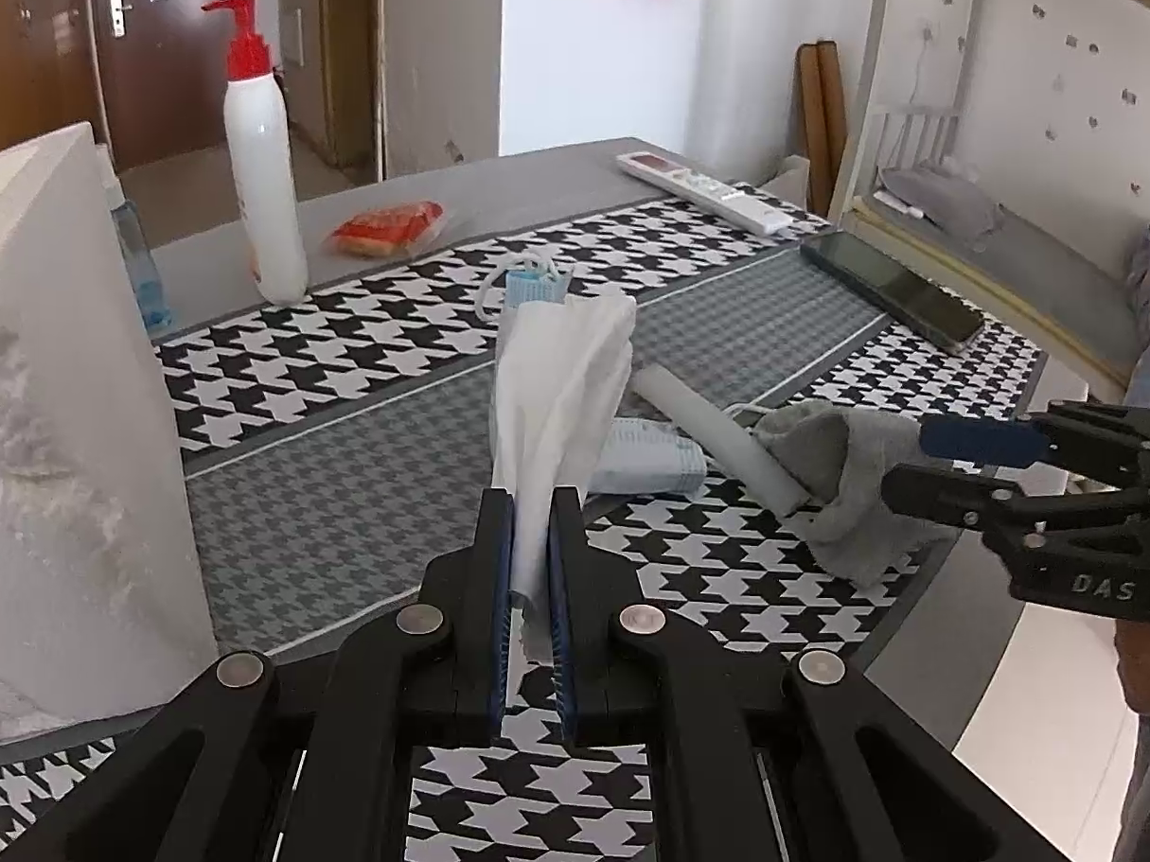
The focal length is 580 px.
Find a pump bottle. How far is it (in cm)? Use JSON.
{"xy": [256, 170], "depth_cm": 30.1}
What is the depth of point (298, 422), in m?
0.274
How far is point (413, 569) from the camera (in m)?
0.213
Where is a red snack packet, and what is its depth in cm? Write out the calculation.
Pixel: (389, 226)
Edges: (330, 243), (437, 224)
Size in pixels = √((437 − 330)² + (243 − 224)²) = 109 px
True size ≈ 8.0 cm
Distance = focal length × true size / size in pixels = 580 × 8.0 / 109 = 42.6 cm
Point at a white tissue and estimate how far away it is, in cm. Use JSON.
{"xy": [559, 378], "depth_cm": 14.3}
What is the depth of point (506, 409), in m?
0.137
